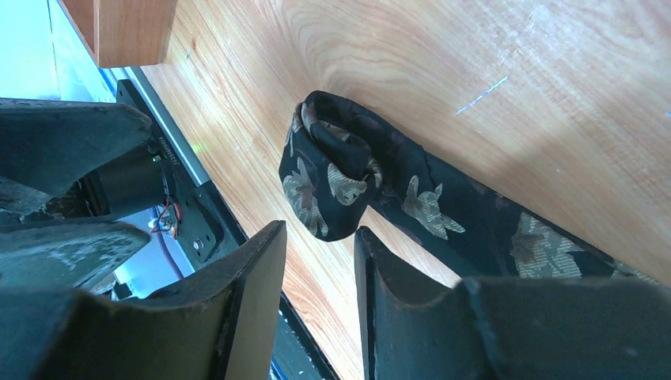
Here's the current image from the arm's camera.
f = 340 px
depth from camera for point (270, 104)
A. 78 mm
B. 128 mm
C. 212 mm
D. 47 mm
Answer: C
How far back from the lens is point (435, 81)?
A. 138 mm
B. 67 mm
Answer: A
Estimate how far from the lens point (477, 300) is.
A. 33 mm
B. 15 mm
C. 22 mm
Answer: A
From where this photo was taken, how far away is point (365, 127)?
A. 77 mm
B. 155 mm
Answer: B
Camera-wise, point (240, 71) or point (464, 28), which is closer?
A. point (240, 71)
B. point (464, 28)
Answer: B
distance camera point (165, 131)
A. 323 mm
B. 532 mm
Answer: A
